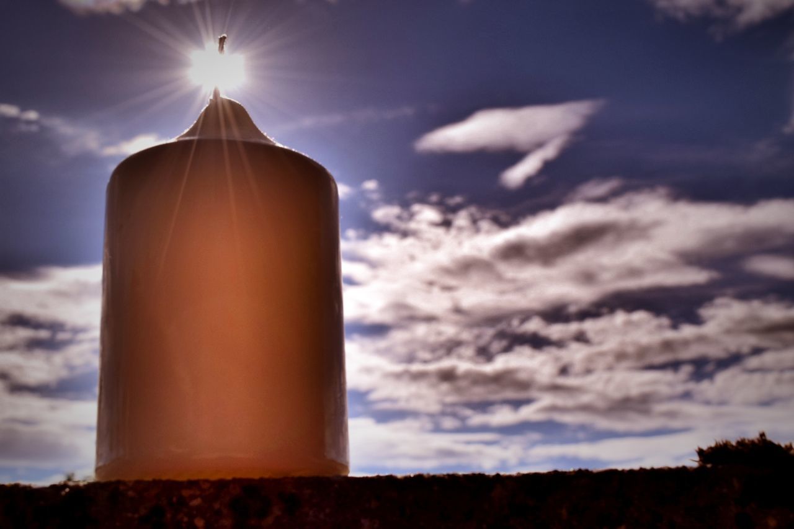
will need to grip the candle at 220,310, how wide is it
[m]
about 0.064 metres
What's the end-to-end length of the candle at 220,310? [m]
about 0.103 metres
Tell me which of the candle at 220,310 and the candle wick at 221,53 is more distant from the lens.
the candle wick
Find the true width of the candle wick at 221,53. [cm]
about 0.2 centimetres
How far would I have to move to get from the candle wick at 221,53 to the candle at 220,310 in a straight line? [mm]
about 99 millimetres
